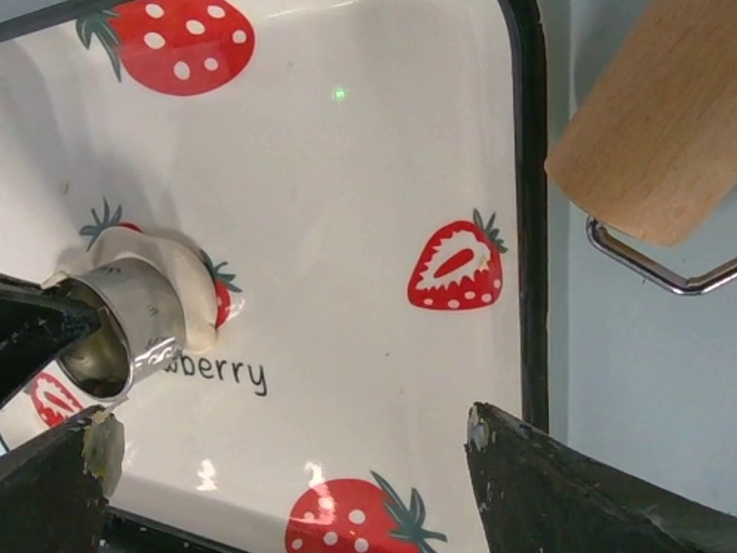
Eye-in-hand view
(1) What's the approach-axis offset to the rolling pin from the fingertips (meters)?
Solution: 0.042 m.
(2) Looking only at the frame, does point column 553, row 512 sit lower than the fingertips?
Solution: Yes.
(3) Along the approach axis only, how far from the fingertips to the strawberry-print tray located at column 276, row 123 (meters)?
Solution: 0.125 m.
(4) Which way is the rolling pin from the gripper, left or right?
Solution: Right.
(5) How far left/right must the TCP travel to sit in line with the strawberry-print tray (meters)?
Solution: Left: 0.005 m.
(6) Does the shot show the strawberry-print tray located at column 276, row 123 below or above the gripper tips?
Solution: Above.
